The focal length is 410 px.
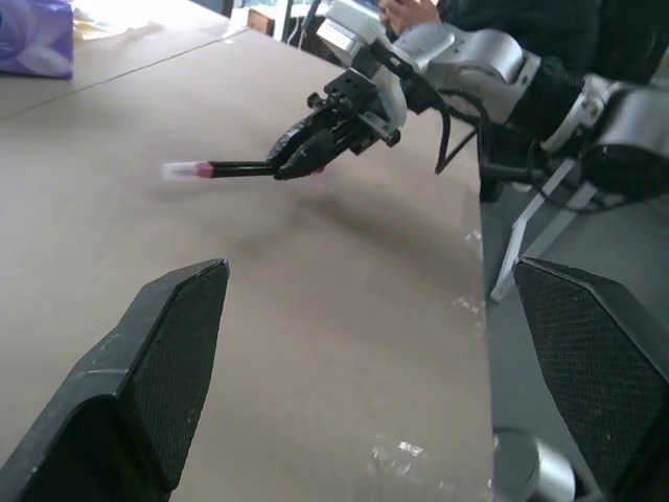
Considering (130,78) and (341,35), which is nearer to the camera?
(341,35)

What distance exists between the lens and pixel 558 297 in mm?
82

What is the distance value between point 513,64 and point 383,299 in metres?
0.220

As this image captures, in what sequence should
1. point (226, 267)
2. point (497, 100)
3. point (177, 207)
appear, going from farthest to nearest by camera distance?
1. point (497, 100)
2. point (177, 207)
3. point (226, 267)

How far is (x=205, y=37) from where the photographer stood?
1.814 feet

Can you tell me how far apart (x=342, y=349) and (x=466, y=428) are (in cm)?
8.3

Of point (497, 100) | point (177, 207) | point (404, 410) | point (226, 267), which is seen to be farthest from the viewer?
point (497, 100)

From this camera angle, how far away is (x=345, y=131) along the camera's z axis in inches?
13.13

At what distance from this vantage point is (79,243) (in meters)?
0.230

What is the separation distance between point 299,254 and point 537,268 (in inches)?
8.39

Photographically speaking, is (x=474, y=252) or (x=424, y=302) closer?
(x=424, y=302)

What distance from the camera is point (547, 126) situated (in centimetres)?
34.7

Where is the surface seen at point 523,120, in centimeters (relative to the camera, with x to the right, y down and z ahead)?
(16.1, -11.3, 35.2)

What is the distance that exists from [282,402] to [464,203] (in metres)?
0.320

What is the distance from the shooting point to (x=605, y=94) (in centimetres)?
33.1

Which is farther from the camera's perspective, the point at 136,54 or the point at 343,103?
the point at 136,54

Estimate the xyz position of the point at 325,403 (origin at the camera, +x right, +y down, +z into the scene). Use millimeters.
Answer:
(-5, 77, 211)

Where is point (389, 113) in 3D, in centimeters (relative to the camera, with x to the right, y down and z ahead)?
(4.3, -11.1, 32.9)

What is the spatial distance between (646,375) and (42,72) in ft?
1.409

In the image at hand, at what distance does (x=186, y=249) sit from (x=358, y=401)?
0.450 feet

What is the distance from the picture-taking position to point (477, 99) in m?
0.346

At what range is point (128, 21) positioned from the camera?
1.562 feet

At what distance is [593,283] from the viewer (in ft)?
0.247
